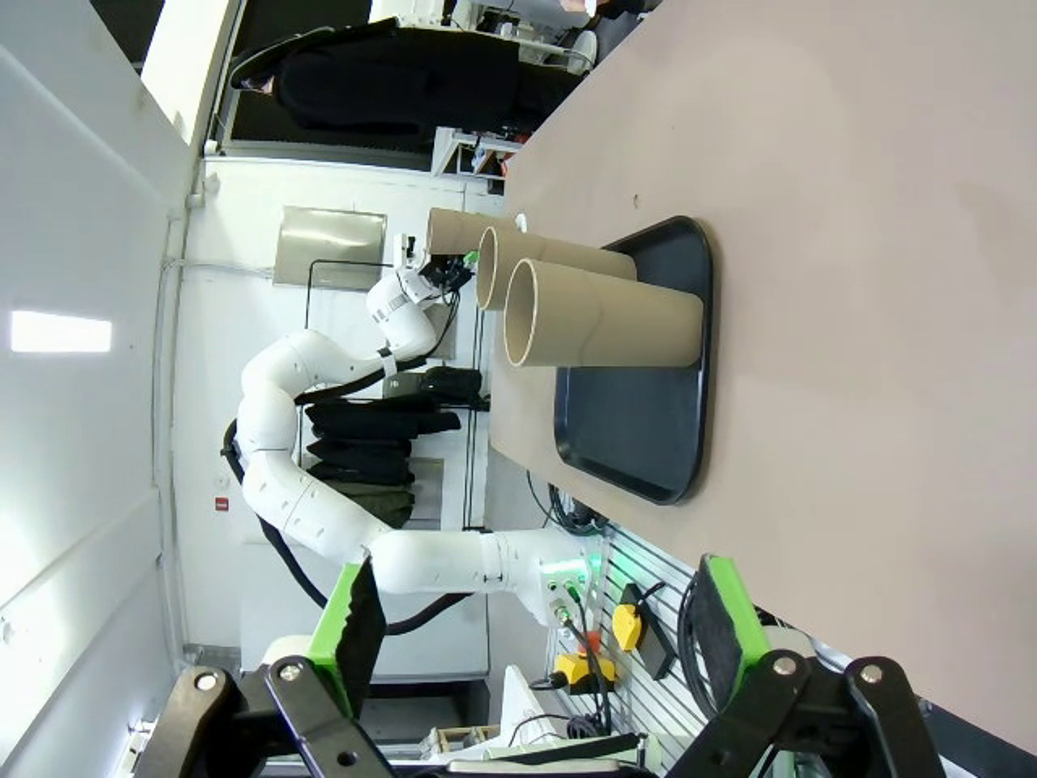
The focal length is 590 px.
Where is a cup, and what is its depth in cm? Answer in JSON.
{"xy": [571, 316], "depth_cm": 43.2}
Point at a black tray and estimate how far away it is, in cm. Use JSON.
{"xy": [627, 422], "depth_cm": 61.6}
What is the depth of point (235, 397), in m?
3.954
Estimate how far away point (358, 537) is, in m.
0.936
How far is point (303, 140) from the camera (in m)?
4.077
